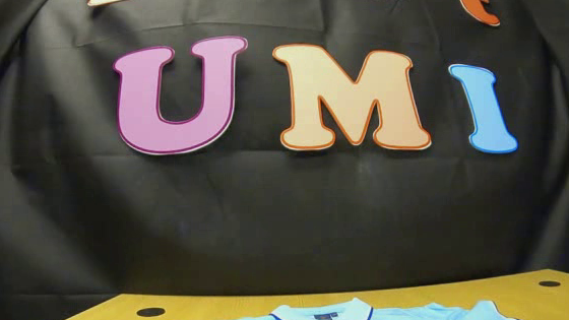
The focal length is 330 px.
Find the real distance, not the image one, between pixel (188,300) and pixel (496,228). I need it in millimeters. Just about 725 millimeters.
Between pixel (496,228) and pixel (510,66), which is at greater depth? That would be pixel (510,66).
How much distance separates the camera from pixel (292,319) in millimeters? 419 millimeters or so.
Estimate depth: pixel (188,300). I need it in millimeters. I'd estimate 565 millimeters.
